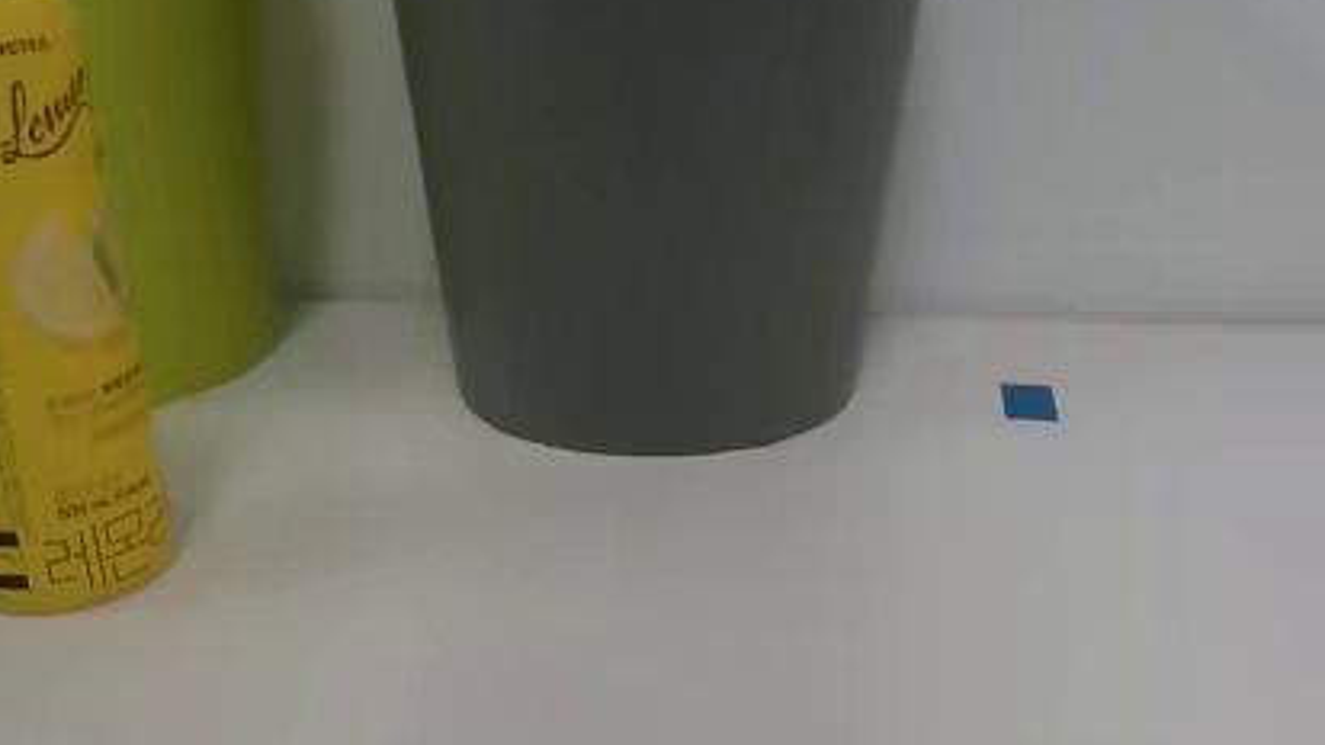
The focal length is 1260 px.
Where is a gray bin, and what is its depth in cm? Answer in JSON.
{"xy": [659, 14], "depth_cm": 37.4}
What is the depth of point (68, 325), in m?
0.324
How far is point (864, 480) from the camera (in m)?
0.426
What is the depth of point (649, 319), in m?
0.423
